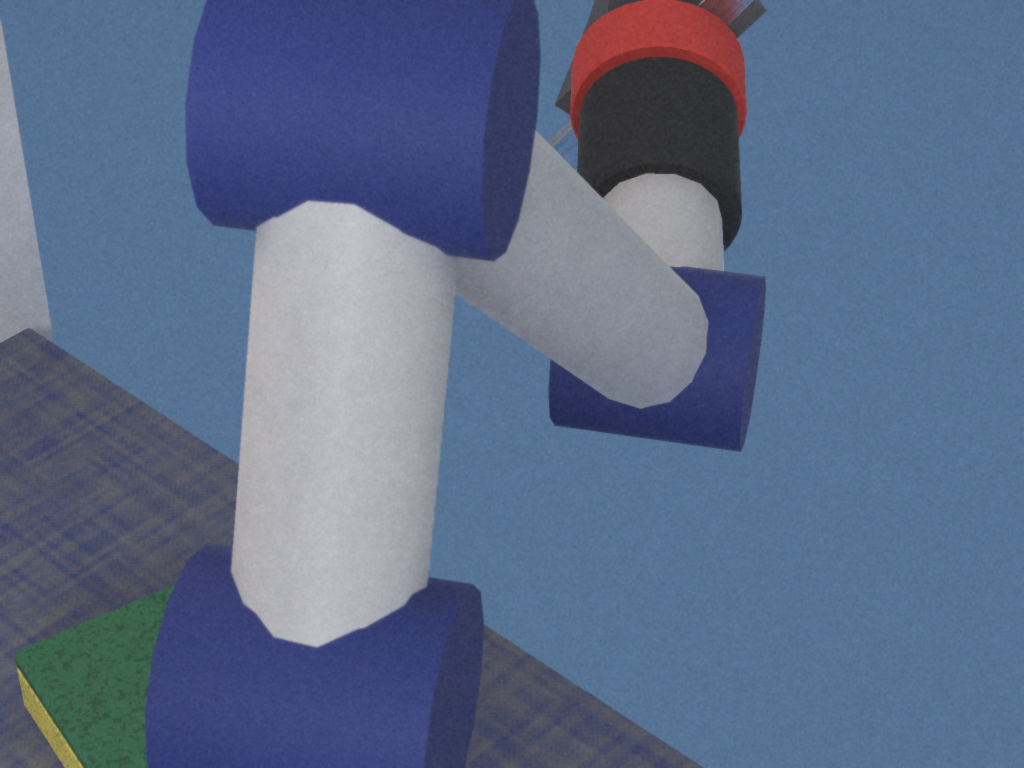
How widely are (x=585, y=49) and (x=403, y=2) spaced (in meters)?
0.389

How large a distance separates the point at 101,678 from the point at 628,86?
0.985 feet

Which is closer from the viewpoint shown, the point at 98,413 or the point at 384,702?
the point at 384,702

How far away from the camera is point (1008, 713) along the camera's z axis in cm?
197.4

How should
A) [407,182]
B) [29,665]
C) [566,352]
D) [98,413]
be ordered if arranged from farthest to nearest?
1. [98,413]
2. [29,665]
3. [566,352]
4. [407,182]

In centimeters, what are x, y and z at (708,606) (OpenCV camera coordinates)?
(19.4, 21.9, 208.7)

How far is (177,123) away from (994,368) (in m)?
1.124

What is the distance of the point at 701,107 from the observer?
81.5cm

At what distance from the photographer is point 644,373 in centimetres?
69.6

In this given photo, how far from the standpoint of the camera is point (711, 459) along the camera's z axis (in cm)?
226.4

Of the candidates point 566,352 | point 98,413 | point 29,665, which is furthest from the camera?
point 98,413

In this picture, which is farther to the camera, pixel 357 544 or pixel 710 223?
pixel 710 223

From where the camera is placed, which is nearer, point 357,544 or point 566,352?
point 357,544

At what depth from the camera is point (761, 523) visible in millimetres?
2184

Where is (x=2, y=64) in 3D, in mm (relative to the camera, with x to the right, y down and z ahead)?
(-211, -132, 877)

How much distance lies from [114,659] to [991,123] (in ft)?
7.380

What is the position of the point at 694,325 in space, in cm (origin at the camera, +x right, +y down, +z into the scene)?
(6.1, -2.0, 71.3)

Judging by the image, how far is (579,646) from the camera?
204.3 cm

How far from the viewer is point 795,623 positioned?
2068 mm

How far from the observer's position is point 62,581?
821mm

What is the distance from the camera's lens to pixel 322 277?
0.482 m

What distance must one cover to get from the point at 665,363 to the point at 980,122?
7.278 feet

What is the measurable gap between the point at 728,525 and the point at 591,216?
1.614m
